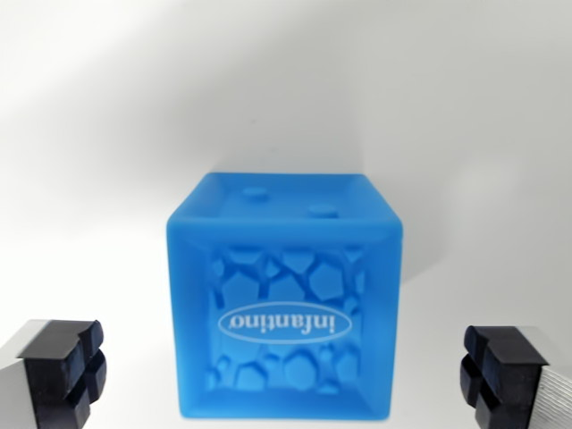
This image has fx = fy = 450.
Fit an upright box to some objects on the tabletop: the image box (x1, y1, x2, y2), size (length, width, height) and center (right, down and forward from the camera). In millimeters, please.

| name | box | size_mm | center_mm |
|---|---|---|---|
| blue rubber toy block | [167, 173, 402, 420] | [53, 53, 52] | [0, 18, 133] |

